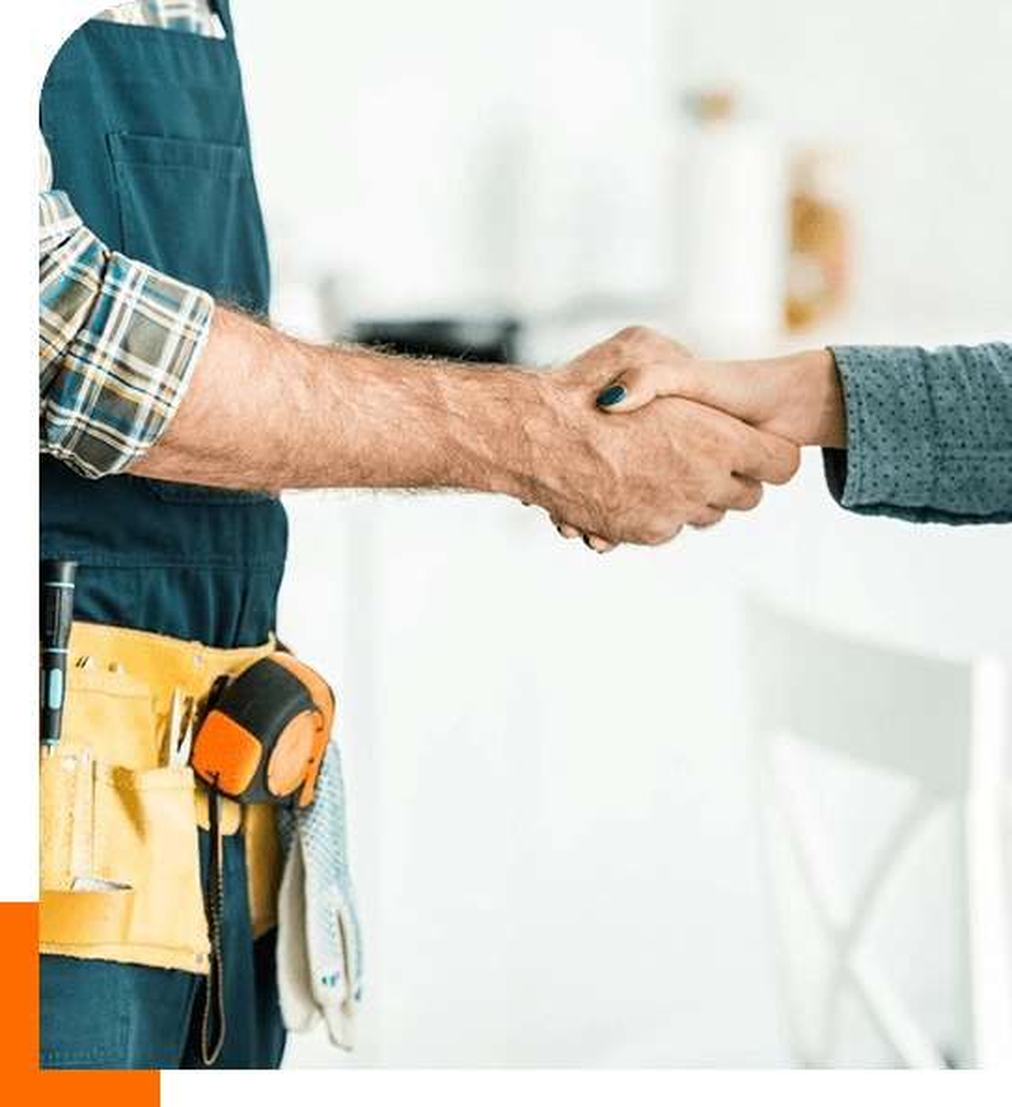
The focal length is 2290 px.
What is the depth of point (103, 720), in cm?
133.9
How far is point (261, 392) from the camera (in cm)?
127.7
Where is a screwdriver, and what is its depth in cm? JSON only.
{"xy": [54, 643], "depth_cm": 129.1}
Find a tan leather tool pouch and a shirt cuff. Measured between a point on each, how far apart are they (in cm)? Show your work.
Tan leather tool pouch: pixel (136, 807), depth ≈ 134.4 cm
Shirt cuff: pixel (884, 431), depth ≈ 149.3 cm
Difference in the image plane ≈ 51.7 cm
Depth difference = 149.3 − 134.4 = 14.9 cm
Distance = √(difference in the image plane² + depth difference²) = √(51.7² + 14.9²) = 53.8 cm
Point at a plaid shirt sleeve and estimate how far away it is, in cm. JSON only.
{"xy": [107, 345], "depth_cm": 120.9}
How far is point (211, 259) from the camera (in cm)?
140.4
